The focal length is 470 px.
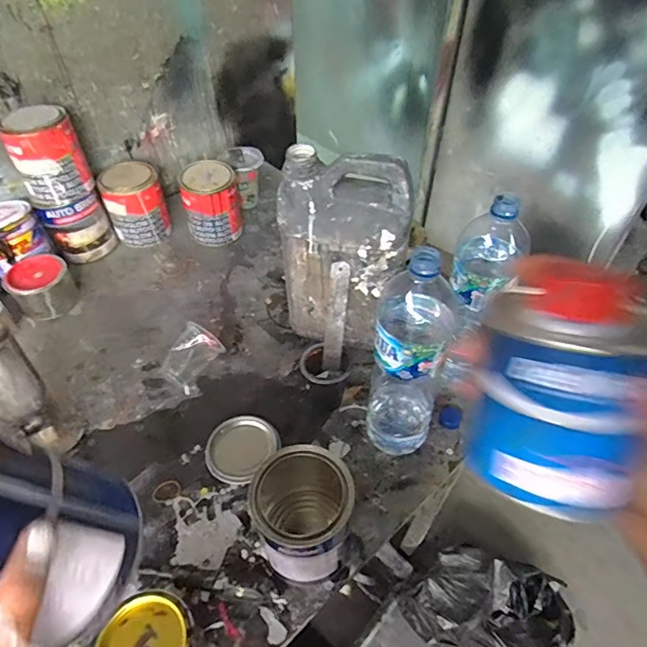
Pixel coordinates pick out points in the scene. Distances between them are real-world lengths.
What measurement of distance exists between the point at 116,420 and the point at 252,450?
0.709 ft

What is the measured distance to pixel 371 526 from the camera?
587 millimetres

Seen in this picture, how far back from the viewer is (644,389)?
169 millimetres

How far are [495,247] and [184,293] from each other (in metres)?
0.55

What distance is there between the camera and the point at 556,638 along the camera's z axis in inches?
49.40

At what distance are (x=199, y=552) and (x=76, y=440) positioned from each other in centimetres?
26.1

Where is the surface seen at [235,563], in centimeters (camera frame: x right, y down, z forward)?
(-10.5, 28.7, 56.1)

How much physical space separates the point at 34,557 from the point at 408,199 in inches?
20.20

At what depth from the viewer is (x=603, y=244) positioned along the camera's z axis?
1.57 metres

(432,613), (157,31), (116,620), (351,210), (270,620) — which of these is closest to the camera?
(116,620)

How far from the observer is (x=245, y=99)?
3.756 feet

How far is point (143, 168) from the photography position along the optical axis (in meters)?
0.92

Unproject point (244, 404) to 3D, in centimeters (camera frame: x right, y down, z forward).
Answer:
(-12.2, 12.5, 72.5)

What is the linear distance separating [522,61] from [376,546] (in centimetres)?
146.9

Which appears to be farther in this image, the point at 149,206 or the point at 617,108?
the point at 617,108

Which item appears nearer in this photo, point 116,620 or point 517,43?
point 116,620

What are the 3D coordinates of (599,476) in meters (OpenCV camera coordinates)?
(0.111, 0.061, 0.188)

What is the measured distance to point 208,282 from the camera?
902 millimetres

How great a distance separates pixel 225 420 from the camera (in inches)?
27.35

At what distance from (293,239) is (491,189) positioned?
50.92 inches

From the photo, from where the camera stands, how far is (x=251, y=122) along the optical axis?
3.894 ft

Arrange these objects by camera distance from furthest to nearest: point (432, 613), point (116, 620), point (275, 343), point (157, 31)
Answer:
1. point (432, 613)
2. point (157, 31)
3. point (275, 343)
4. point (116, 620)

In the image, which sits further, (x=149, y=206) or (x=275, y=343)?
(x=149, y=206)
